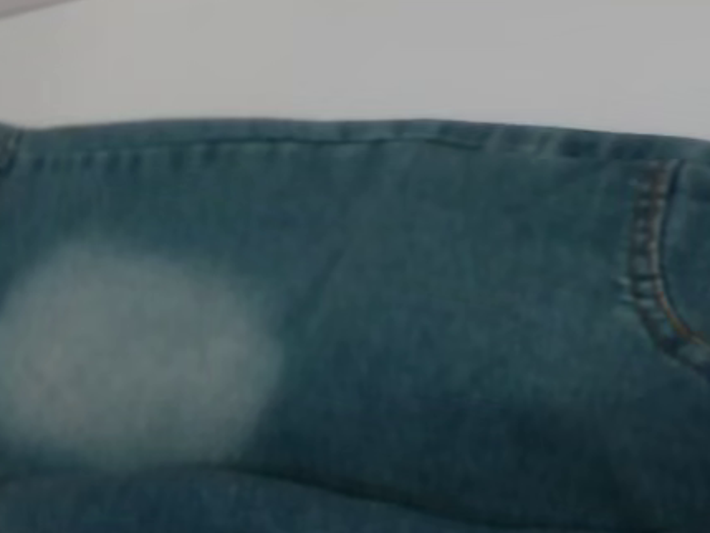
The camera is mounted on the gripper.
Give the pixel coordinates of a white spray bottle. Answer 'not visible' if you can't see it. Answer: not visible
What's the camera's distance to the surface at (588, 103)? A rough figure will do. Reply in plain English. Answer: 374 millimetres or so.
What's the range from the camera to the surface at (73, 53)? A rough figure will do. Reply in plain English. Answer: Approximately 575 millimetres.
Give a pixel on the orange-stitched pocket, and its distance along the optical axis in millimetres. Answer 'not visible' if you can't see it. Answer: (682, 313), 312 millimetres
